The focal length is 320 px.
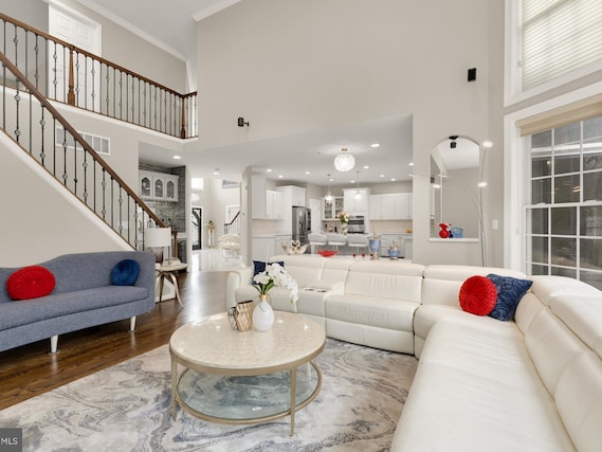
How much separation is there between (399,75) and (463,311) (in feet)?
10.6

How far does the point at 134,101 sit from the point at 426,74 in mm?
6388

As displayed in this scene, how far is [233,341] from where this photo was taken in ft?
6.77

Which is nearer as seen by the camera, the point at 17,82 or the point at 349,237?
the point at 17,82

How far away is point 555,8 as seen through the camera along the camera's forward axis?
3.31 meters

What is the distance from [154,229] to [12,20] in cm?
331

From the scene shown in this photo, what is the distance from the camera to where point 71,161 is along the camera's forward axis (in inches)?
198

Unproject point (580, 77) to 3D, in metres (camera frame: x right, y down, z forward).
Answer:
(2.52, -1.34, 2.98)

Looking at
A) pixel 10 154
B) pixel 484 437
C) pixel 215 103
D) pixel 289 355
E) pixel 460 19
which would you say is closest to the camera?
pixel 484 437

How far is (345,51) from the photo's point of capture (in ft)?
15.7

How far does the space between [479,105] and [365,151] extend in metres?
2.66

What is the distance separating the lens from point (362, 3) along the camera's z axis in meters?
4.66

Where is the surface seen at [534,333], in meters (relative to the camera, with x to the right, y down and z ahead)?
(1.40, 0.65, 1.97)

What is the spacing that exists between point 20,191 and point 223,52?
429 centimetres

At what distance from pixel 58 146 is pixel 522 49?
21.2ft

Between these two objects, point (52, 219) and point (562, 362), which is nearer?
point (562, 362)

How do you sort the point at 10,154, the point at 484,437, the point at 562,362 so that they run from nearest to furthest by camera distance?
the point at 484,437 < the point at 562,362 < the point at 10,154

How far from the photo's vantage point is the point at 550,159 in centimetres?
341

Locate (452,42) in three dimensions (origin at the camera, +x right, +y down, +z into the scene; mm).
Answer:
(1894, -2306, 4074)

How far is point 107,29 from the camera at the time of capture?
6520 millimetres

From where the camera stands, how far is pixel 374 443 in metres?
1.76

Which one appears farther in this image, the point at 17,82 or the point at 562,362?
the point at 17,82

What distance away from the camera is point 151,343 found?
3189 mm
